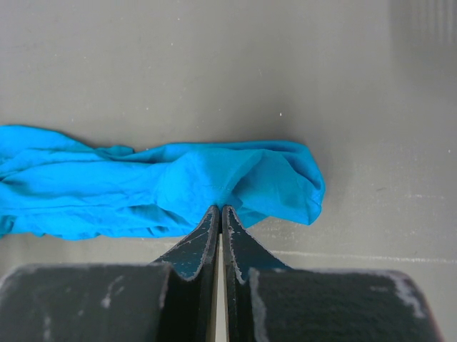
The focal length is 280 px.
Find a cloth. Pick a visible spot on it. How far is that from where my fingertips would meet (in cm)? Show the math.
Where the fingertips would meet: at (221, 211), depth ≈ 14.9 cm
Cloth: at (66, 189), depth ≈ 34.3 cm
Ahead = object depth − fingertip depth = 34.3 − 14.9 = 19.4 cm
Right of the fingertips ≈ -19.7 cm
Down from the fingertips ≈ 0.0 cm
Distance = √(ahead² + right² + down²) = √(19.4² + (-19.7)² + 0.0²) = 27.6 cm
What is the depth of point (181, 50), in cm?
31.7
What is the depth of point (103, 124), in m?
0.369
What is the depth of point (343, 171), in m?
0.268
